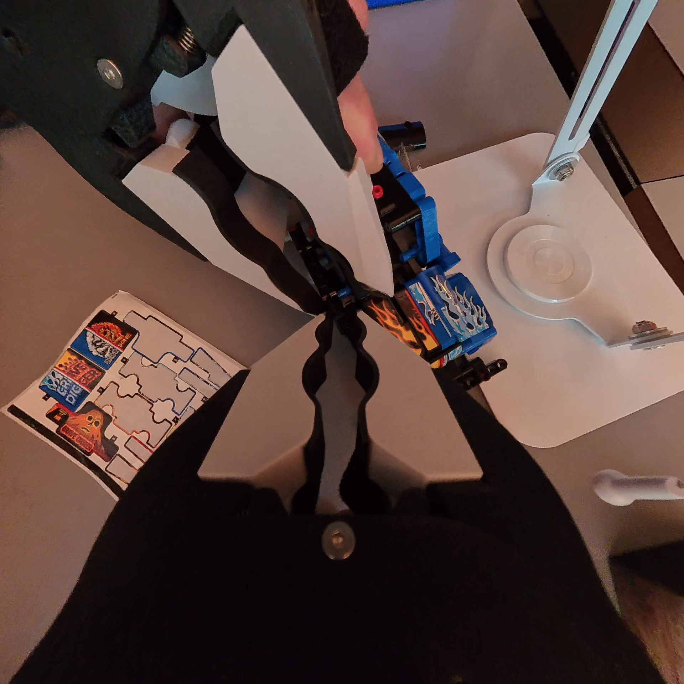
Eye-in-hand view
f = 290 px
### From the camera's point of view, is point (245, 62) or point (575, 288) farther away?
point (575, 288)

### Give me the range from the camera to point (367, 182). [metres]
0.099

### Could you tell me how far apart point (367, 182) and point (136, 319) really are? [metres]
0.195

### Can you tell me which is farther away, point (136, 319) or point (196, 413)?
point (136, 319)

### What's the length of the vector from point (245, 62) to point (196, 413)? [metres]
0.090

